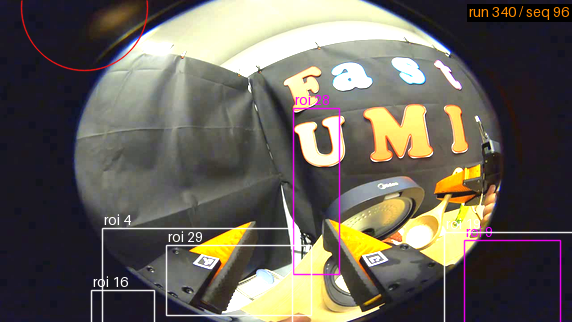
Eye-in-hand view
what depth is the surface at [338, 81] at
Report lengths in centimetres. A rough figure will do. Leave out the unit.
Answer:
71
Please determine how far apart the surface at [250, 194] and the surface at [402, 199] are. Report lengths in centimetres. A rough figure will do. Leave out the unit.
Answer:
75
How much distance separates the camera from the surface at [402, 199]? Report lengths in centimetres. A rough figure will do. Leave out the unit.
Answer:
20
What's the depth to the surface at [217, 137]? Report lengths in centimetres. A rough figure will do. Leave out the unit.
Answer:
70
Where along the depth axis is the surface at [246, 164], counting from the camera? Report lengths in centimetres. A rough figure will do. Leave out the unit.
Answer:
84
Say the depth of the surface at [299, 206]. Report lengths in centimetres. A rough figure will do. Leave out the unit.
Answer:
108
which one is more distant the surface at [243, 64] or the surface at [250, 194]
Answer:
surface at [243, 64]
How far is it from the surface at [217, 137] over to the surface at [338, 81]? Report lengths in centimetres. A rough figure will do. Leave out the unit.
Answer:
81
